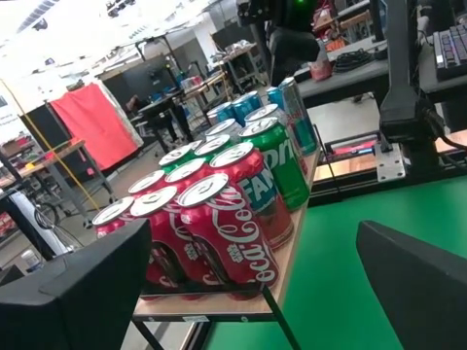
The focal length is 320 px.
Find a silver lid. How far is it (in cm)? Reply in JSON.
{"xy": [151, 202], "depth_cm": 32.7}
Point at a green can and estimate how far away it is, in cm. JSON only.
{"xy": [264, 131], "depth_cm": 38.5}
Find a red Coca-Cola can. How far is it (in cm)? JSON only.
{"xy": [220, 220], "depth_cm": 27.8}
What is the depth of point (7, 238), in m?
3.98
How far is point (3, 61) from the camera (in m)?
4.66
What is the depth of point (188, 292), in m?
0.34
